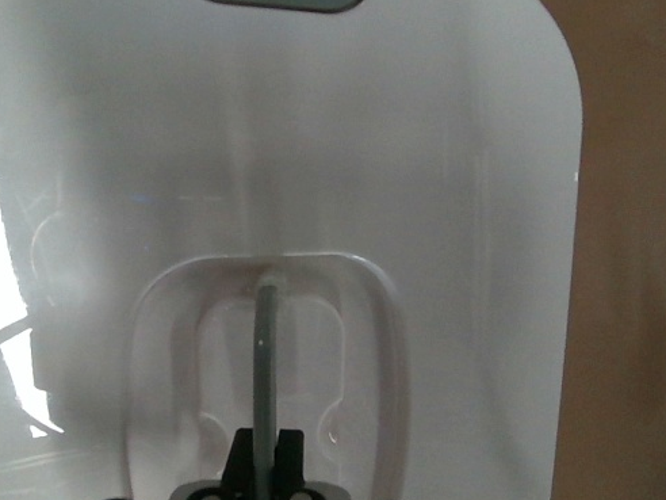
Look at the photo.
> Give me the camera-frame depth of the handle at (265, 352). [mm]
154 millimetres
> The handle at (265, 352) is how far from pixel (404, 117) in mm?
101 millimetres
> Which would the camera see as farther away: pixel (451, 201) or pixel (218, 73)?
Pixel (451, 201)
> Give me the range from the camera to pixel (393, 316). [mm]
207 millimetres
